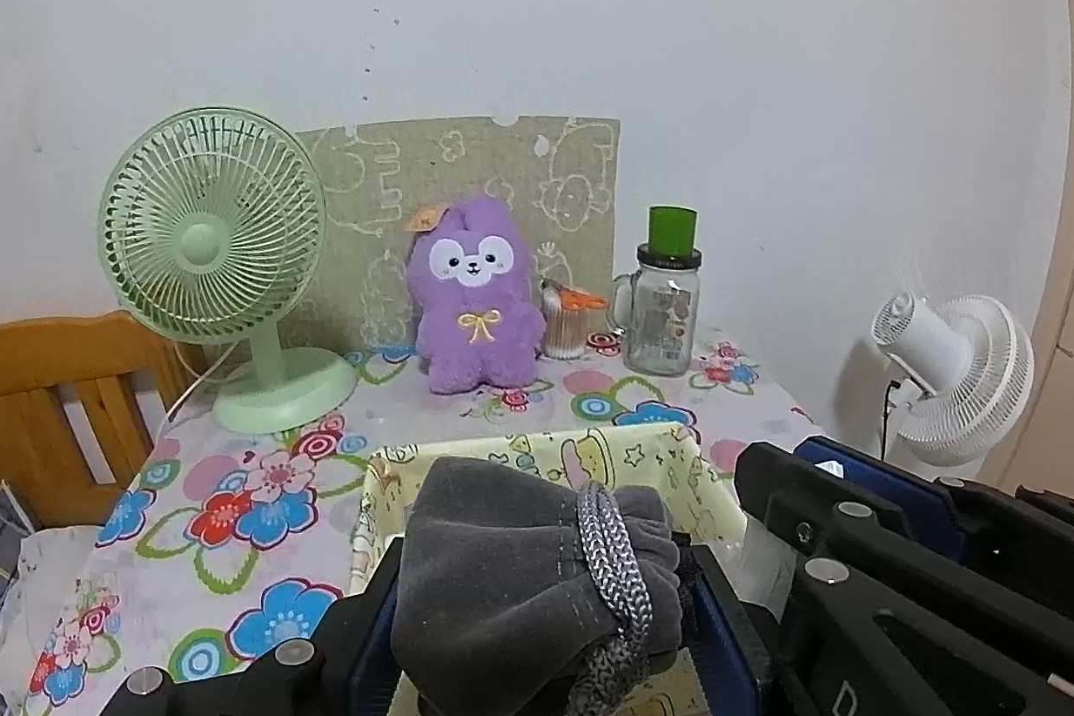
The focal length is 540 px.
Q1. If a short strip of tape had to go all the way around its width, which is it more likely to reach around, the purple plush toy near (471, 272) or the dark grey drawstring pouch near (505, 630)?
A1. the dark grey drawstring pouch

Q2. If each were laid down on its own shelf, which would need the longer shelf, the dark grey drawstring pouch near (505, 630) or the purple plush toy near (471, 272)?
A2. the purple plush toy

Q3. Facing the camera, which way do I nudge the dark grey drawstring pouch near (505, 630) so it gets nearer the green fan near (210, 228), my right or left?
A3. right

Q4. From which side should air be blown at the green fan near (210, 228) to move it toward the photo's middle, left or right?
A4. left

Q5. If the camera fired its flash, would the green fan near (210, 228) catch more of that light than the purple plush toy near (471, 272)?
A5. yes

